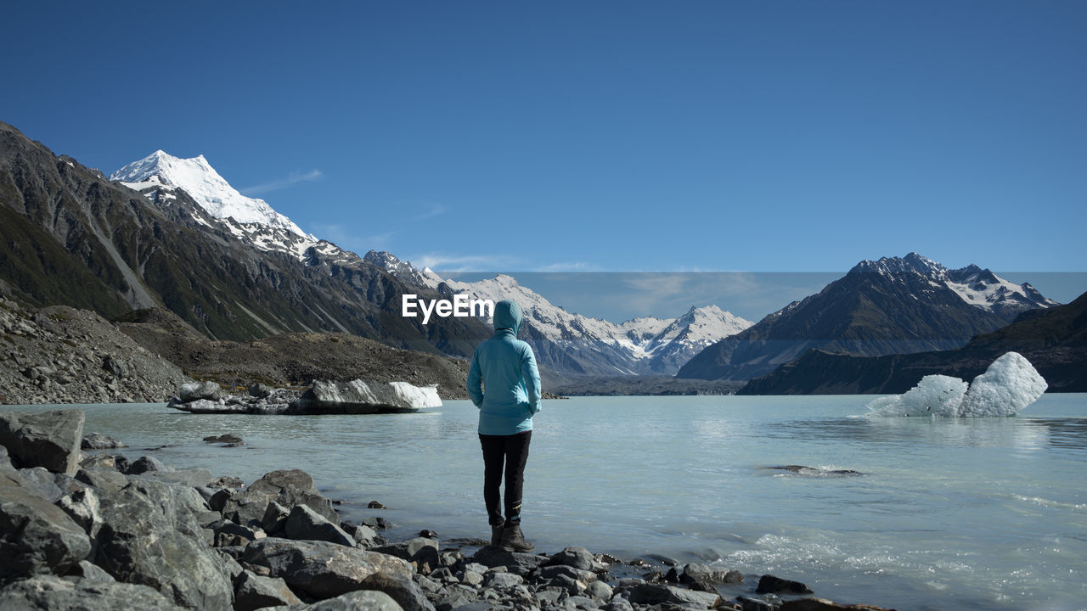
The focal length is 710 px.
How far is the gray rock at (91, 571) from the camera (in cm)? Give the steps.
Opposite edges: (67, 571), (116, 581)
Real span: about 37.5 cm
Span in the image = sqrt((116 - 67)^2 + (581 - 571)^2) = 50 px
Distance from the camera = focal length * real span / span in the image = 710 * 37.5 / 50 = 532.5 cm
